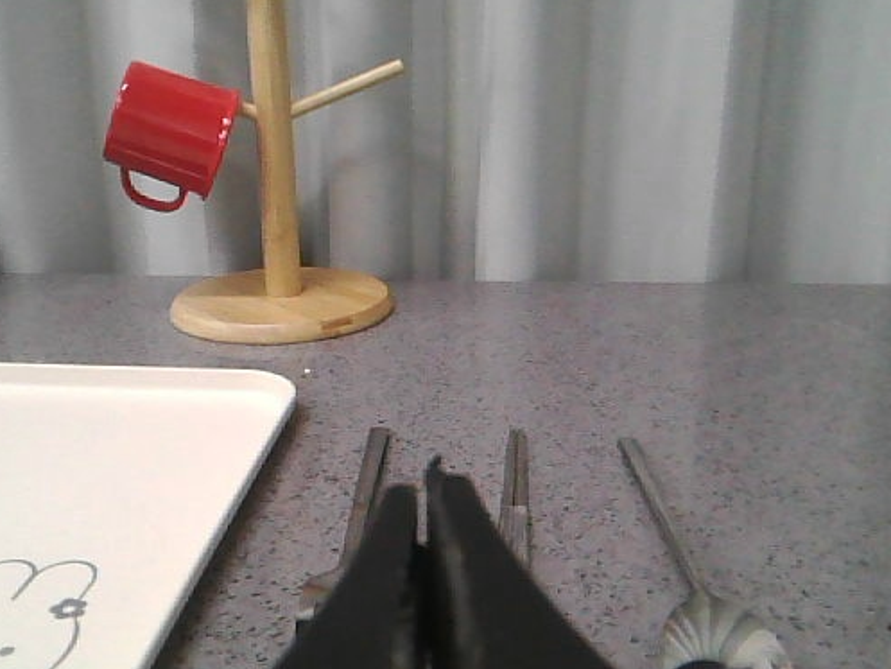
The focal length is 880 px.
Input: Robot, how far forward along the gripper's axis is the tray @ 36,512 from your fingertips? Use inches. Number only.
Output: 7.9
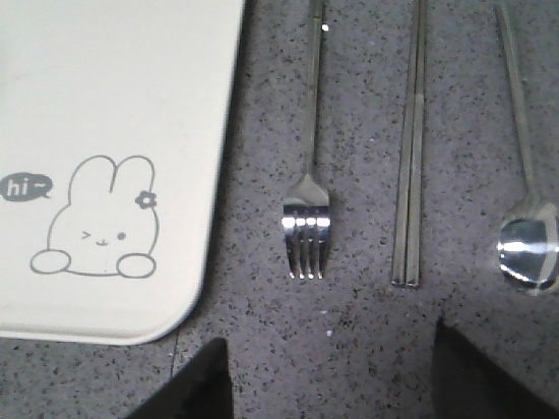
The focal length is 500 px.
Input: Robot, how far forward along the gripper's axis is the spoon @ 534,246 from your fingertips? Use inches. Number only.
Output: 5.5
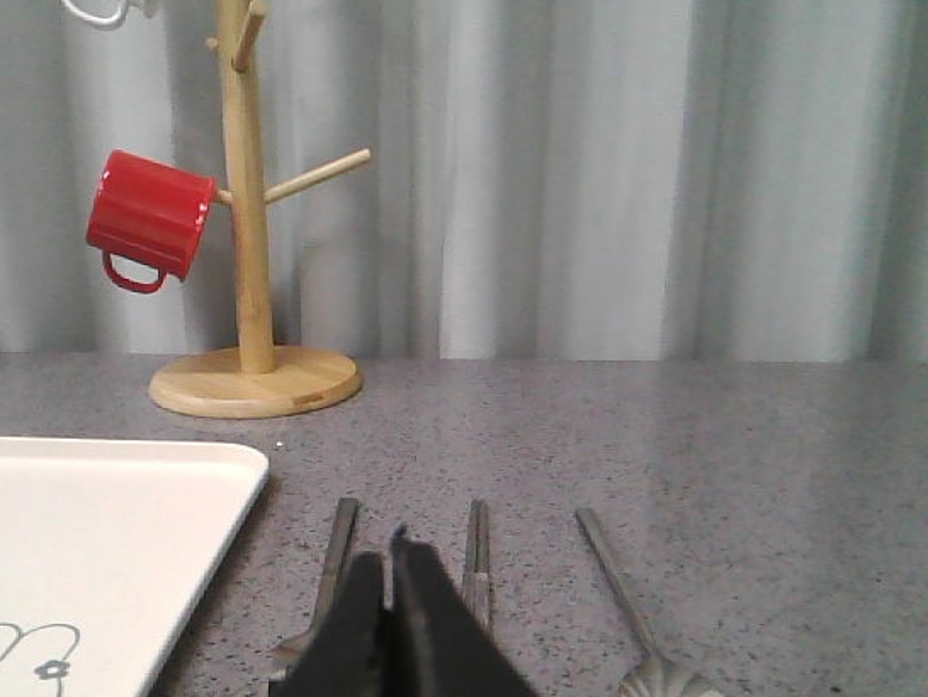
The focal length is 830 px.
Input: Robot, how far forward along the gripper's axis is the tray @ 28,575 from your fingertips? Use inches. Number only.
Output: 8.0
